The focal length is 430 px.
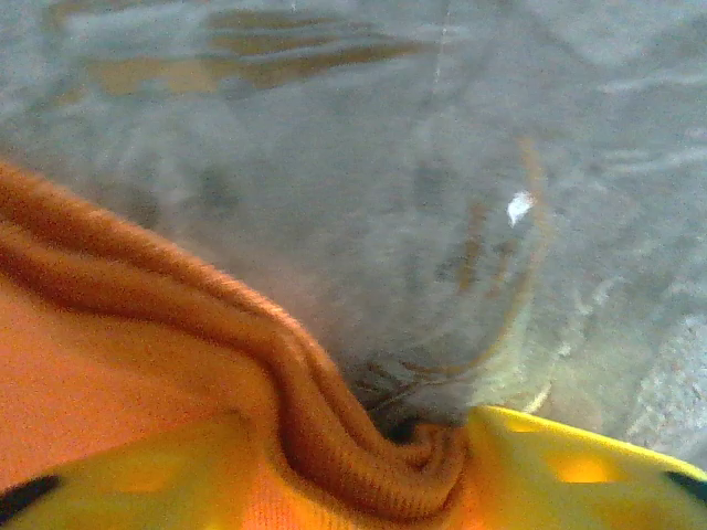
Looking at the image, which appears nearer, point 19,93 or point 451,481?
point 19,93

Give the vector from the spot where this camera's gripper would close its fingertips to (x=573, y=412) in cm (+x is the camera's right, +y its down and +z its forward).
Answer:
(4.8, -0.2, 0.3)

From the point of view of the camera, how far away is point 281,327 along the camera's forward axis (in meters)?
0.079

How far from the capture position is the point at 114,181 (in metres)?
0.069

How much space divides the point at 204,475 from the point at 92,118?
57mm

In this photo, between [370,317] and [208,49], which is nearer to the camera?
[208,49]

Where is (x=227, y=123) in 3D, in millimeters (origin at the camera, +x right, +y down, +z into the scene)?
(-20, -22, 66)

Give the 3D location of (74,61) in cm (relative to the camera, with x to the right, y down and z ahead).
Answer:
(-4.0, -2.9, 6.1)

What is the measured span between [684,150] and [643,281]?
0.025 meters

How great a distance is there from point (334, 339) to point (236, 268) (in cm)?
2.3

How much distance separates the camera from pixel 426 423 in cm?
9.6

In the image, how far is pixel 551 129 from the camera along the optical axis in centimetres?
6.8

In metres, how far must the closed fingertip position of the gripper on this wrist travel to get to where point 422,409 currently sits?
0.014

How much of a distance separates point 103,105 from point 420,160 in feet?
0.161

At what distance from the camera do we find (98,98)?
2.49 inches

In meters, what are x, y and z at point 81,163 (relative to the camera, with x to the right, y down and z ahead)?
(-0.043, -0.016, 0.067)

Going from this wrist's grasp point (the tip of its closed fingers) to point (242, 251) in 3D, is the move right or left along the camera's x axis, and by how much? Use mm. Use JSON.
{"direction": "left", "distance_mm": 21}

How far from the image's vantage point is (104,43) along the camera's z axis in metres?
0.060

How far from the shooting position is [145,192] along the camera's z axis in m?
0.070

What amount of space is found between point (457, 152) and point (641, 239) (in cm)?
3.9

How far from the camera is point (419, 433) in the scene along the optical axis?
3.74 inches

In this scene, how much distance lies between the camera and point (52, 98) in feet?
0.207
